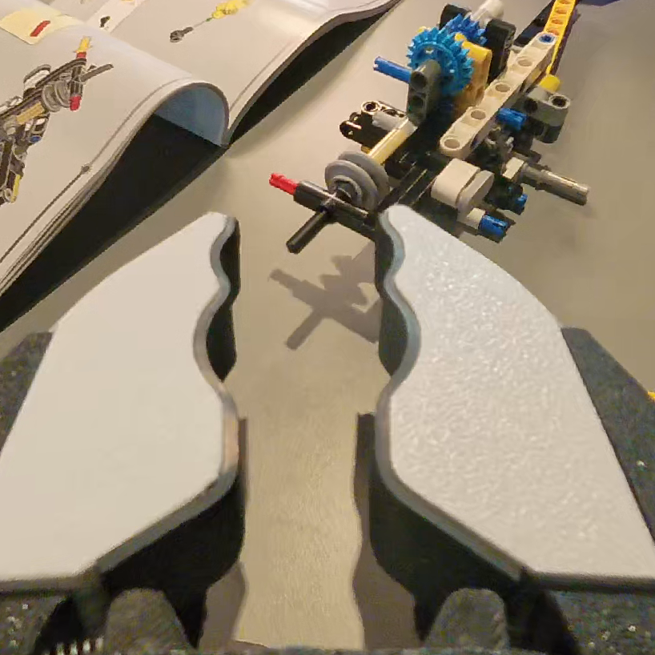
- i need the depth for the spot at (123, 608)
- 6.2 centimetres
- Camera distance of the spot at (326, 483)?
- 17.7 centimetres
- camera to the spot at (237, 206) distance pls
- 23.3 centimetres
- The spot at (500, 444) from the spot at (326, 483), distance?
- 10.4 centimetres
